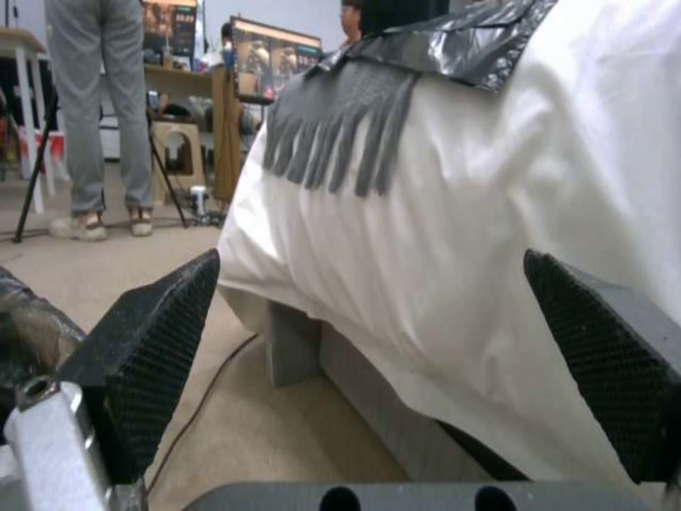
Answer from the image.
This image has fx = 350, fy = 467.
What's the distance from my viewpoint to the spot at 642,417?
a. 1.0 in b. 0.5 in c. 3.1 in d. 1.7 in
c
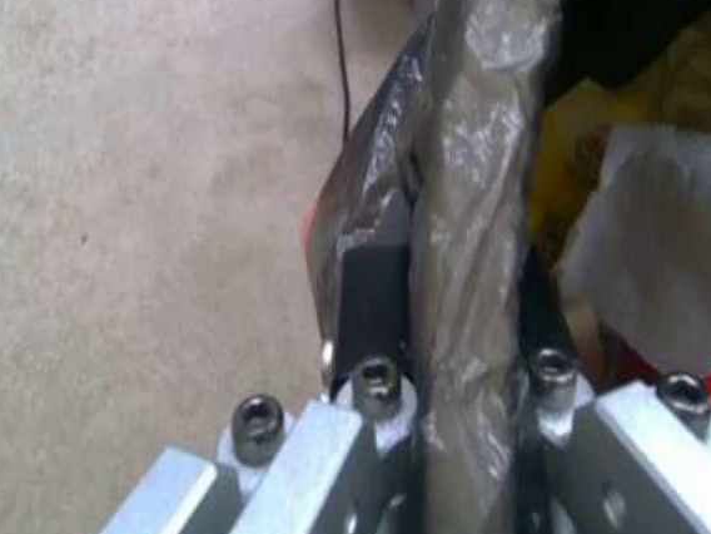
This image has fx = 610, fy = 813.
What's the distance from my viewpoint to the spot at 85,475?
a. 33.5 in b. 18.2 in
b
